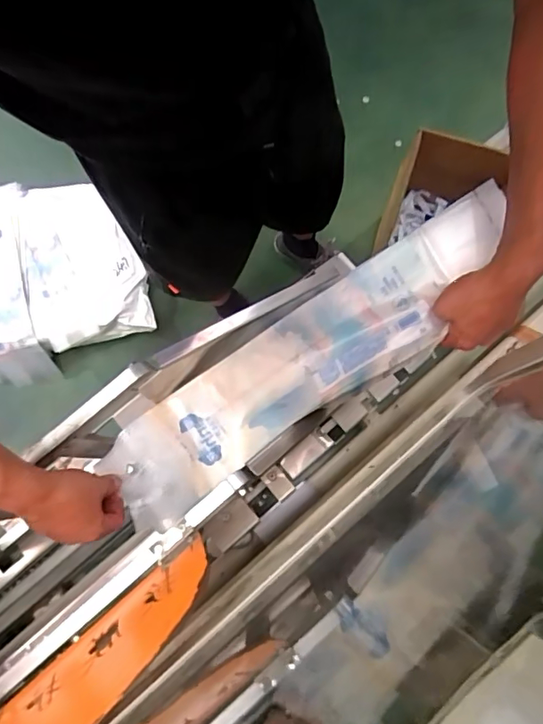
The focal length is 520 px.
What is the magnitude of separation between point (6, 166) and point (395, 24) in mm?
1156

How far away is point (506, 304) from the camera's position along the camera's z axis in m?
0.506

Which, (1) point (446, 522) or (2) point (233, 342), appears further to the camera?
(2) point (233, 342)

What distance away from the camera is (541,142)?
41.2cm

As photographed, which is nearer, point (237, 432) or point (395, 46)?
point (237, 432)

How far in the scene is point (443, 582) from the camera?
612mm

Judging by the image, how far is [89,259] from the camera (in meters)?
1.358

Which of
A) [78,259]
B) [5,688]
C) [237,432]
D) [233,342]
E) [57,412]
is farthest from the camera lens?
[57,412]

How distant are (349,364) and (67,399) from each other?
115.8 cm

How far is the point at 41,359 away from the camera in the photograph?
1360mm

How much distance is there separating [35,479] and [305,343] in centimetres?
33.3

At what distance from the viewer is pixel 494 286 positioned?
497 millimetres

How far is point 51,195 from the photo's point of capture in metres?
1.401

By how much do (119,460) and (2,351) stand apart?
2.836 feet

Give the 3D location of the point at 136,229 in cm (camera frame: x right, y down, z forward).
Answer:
(-18.5, -18.2, 72.7)

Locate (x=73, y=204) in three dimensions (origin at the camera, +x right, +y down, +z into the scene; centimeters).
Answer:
(-51.9, -41.2, 139.4)

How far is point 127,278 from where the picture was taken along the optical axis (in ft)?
4.401

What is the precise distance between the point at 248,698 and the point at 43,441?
31.8cm

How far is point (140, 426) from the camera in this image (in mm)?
625

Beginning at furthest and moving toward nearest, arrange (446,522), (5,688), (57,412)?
(57,412)
(446,522)
(5,688)

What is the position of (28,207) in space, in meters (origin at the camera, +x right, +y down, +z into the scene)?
(-0.638, -0.406, 1.399)

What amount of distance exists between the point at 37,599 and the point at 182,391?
1.283 feet

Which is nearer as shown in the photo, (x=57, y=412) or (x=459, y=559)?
(x=459, y=559)
